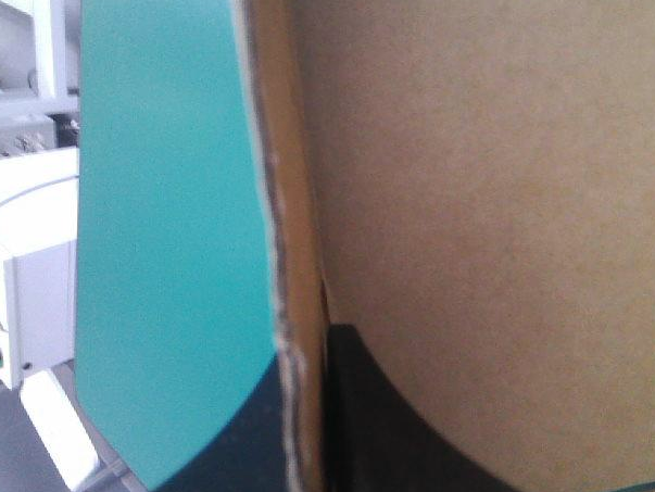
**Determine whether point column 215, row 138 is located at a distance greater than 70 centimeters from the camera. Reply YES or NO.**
NO

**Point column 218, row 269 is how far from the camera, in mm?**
389 millimeters

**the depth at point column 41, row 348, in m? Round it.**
1.29 meters

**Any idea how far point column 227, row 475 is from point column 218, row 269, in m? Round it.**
0.33 meters

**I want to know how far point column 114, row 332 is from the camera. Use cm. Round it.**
51 centimeters

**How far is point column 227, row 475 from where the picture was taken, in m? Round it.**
0.07 meters

